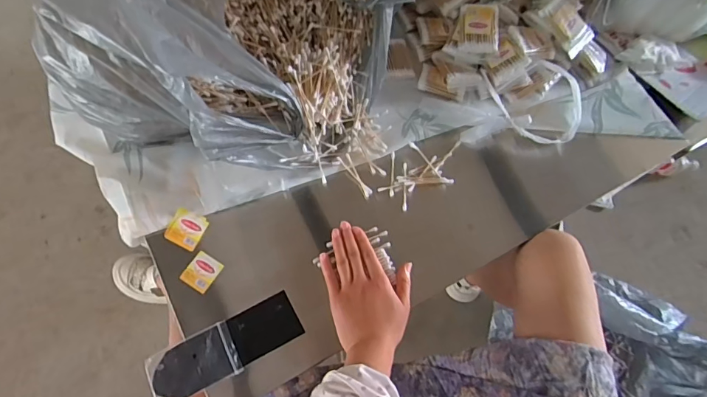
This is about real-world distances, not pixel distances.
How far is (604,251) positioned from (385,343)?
106.8 centimetres

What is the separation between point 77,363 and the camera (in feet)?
3.18

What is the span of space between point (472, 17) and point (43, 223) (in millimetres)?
1137

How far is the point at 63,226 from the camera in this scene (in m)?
1.09

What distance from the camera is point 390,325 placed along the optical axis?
515 millimetres

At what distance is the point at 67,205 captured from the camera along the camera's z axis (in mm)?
1117

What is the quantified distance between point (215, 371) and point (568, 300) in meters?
0.44

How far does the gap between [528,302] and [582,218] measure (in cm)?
82.6

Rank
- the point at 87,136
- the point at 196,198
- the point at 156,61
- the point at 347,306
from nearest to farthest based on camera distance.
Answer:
the point at 156,61, the point at 347,306, the point at 196,198, the point at 87,136

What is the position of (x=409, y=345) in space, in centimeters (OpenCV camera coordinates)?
(14.8, 39.0, 112.1)

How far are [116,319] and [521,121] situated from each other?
981mm

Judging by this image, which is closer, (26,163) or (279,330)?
(279,330)

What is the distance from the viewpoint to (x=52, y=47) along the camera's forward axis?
18.69 inches

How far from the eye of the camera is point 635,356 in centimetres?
104.1

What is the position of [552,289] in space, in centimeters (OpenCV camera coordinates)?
(25.8, 11.8, 54.9)

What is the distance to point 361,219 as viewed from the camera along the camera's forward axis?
3.731ft

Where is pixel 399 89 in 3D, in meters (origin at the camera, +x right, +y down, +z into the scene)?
(0.073, -0.171, 0.666)

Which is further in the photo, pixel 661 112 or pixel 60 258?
pixel 60 258

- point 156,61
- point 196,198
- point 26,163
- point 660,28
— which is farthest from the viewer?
point 26,163

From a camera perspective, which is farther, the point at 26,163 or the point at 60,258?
the point at 26,163

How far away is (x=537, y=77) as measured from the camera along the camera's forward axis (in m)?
0.66

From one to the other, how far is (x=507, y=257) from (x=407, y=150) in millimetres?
232

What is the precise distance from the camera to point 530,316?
563 millimetres
